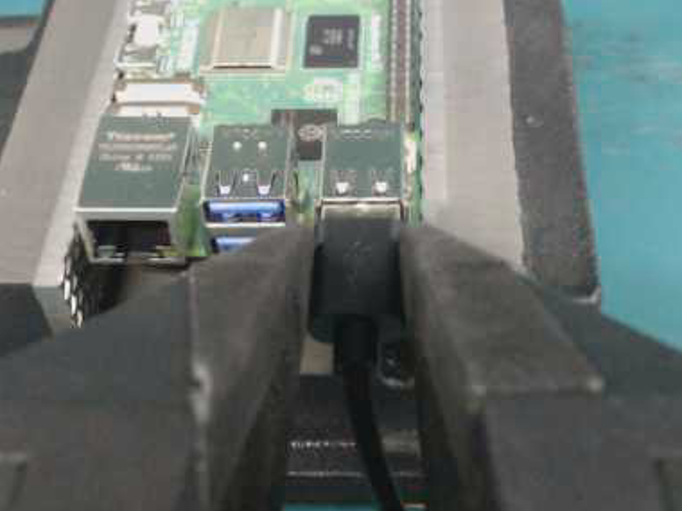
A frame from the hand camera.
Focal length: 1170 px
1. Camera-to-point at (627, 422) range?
The point at (627, 422) sits about 8.2 cm away.
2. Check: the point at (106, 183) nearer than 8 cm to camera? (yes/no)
No
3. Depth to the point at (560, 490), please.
It's about 7.5 cm away.
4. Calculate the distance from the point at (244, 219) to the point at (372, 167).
~2.2 cm
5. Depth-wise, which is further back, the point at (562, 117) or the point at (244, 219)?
The point at (562, 117), I'd say.
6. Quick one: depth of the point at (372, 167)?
Its depth is about 18.6 cm.
